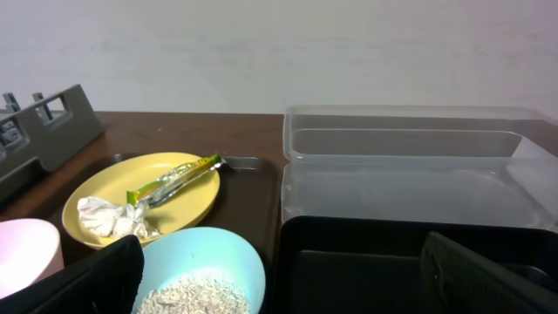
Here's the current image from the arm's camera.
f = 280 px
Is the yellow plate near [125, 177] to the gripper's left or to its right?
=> left
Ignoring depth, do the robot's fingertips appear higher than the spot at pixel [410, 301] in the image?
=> yes
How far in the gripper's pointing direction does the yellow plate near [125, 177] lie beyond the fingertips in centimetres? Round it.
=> about 29 cm
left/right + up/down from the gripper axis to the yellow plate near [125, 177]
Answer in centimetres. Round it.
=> 22 cm to the left; 13 cm down
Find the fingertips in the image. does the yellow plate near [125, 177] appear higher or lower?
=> higher
